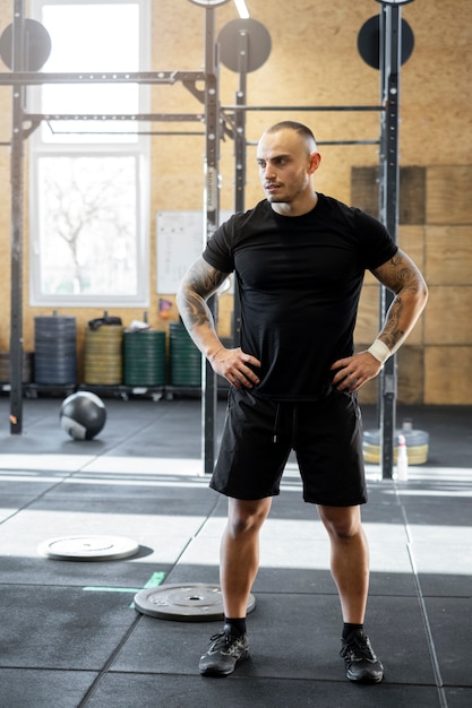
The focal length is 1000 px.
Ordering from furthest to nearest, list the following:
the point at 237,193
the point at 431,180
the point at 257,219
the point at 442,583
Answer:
the point at 431,180, the point at 237,193, the point at 442,583, the point at 257,219

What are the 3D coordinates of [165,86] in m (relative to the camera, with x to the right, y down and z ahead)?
(-0.67, -2.54, 9.48)

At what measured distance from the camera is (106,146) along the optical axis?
31.4 ft

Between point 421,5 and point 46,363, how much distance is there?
4.83 m

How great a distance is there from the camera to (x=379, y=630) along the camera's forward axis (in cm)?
288

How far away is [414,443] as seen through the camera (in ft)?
19.4

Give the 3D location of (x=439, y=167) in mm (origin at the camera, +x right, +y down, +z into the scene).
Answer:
(1880, -1718, 9203)

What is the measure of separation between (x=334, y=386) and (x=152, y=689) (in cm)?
86

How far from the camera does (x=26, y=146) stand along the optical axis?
31.7 ft

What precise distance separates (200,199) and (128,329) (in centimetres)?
142

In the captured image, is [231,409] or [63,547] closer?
[231,409]

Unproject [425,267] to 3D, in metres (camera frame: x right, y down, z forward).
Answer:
(1.75, -0.80, 9.23)

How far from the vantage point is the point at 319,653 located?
269 centimetres

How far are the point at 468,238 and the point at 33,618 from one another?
23.2 ft

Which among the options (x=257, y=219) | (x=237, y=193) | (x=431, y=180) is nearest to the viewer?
(x=257, y=219)

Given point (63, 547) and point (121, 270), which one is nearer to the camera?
point (63, 547)

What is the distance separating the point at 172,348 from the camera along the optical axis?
9.37 m

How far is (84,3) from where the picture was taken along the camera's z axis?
965cm

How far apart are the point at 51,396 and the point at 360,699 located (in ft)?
24.4

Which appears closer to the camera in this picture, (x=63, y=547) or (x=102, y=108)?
(x=63, y=547)

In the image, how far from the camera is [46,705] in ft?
7.57

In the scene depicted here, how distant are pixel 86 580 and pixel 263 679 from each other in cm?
106

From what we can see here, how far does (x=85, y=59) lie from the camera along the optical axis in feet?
31.8
